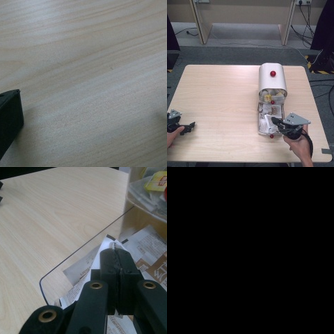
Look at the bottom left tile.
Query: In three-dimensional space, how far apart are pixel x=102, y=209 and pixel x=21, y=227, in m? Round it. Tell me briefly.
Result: Measured in 3D, the distance from pixel x=102, y=209 to pixel x=21, y=227 is 0.18 metres.
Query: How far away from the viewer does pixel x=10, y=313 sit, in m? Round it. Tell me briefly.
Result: Measured from the camera, pixel x=10, y=313 is 0.19 metres away.
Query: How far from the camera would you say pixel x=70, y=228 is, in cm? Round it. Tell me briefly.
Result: Seen from the camera, pixel x=70, y=228 lies at a depth of 31 centimetres.
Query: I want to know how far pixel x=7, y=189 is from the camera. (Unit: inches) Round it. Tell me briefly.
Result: Measured from the camera, pixel x=7, y=189 is 17 inches away.
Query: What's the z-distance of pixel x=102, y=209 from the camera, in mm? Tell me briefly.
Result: The depth of pixel x=102, y=209 is 352 millimetres.
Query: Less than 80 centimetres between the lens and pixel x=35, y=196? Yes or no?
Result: Yes.
